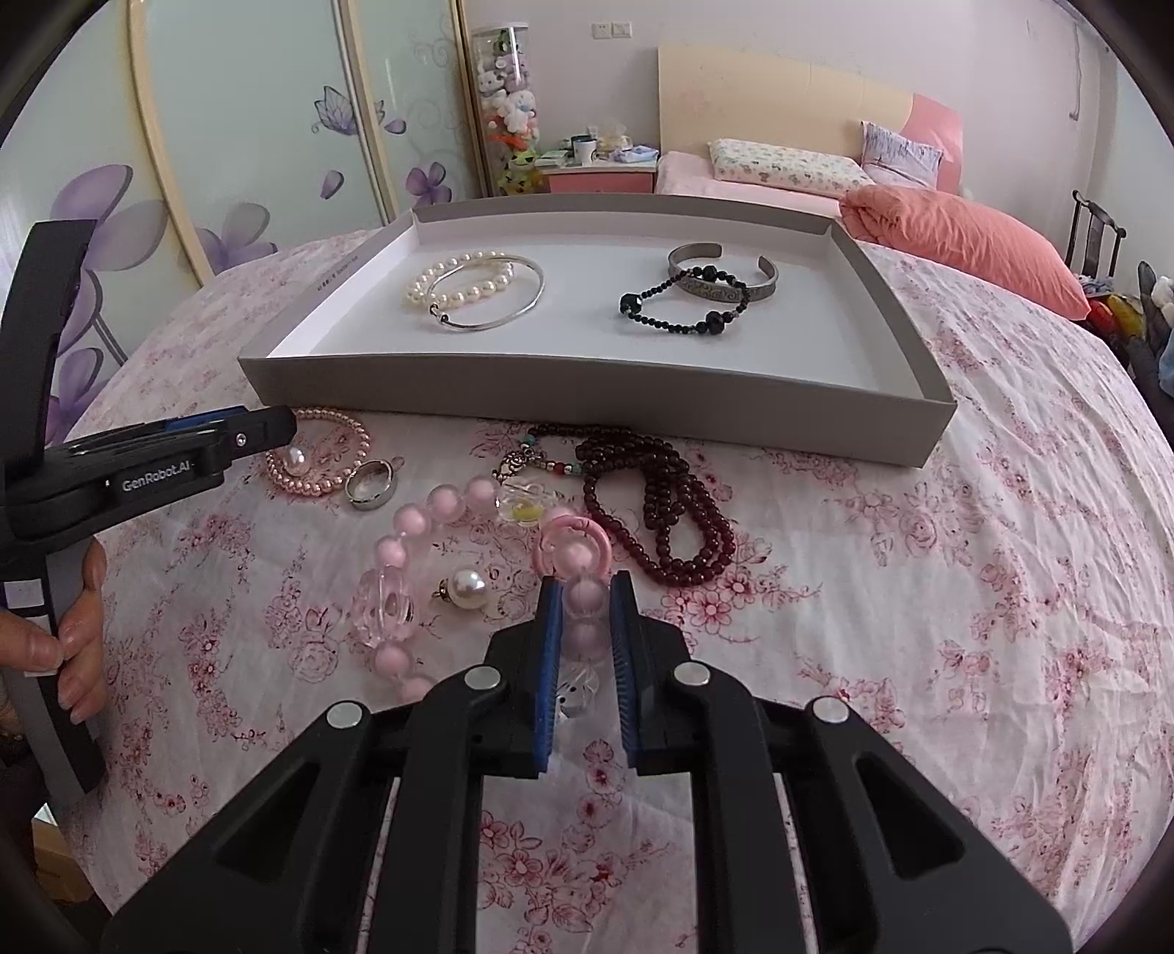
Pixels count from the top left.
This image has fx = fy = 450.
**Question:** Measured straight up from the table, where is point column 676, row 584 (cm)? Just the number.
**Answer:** 0.0

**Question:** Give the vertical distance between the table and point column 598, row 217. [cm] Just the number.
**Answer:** 1.6

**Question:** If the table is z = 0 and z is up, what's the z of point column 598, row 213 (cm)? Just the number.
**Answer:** 1.9

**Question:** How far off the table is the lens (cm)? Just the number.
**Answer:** 12.2

